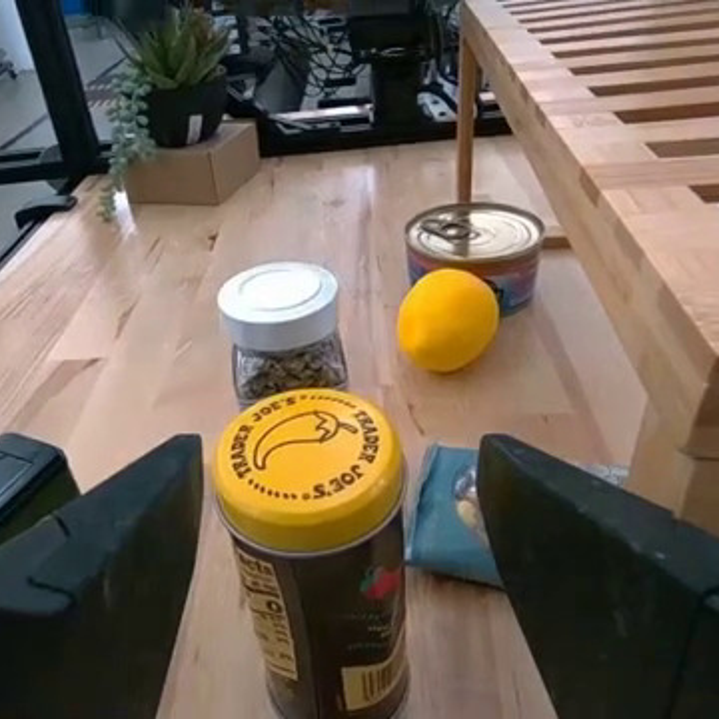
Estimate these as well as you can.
In the picture, would the white-lidded jar be moved right or left to get to the tin at (480, 238)?
right
To reach the tin at (480, 238), which is stationary, would the white-lidded jar move closer to the camera or farther from the camera?
farther
